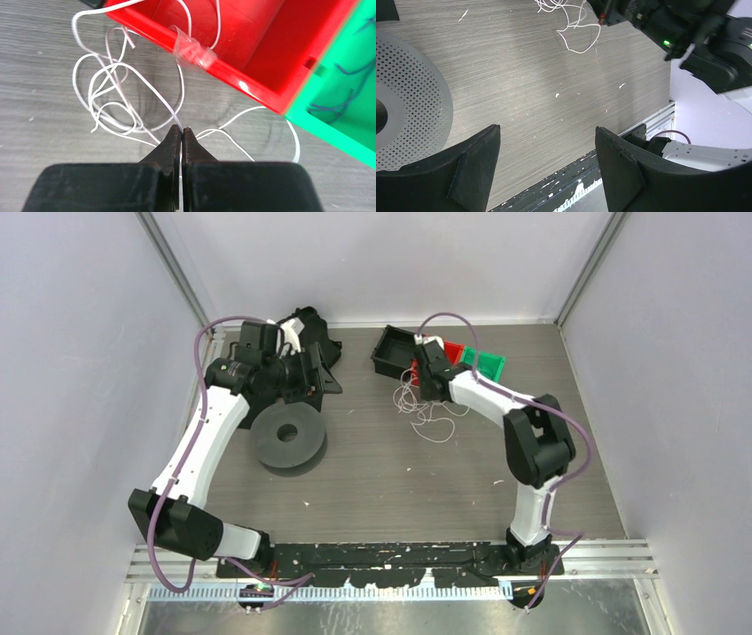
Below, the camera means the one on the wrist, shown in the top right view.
how much further forward from the gripper tips to the grey perforated spool at (391, 92)
Give it in inches. -> 3.2 in
left/right distance from the fingertips to the grey perforated spool at (391, 92)
Give it in inches. -> left: 7.3 in
